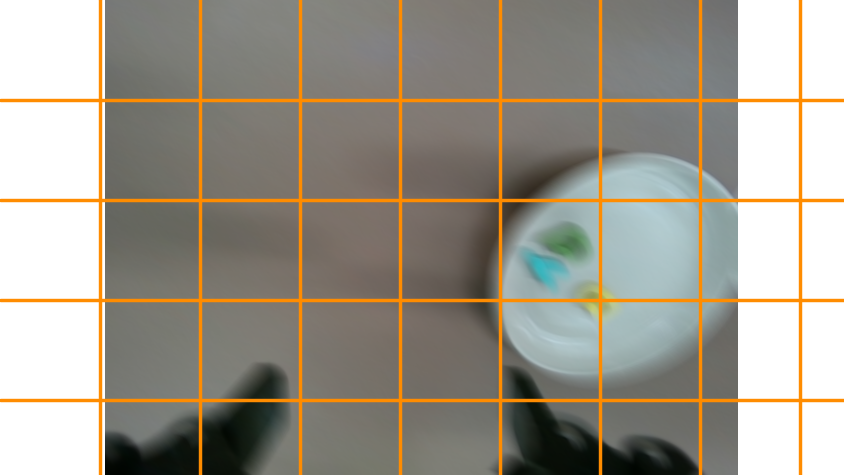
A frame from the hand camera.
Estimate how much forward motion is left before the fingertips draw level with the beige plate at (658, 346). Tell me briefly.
Something like 6.6 inches.
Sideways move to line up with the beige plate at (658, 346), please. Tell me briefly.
That's 8.7 inches right.
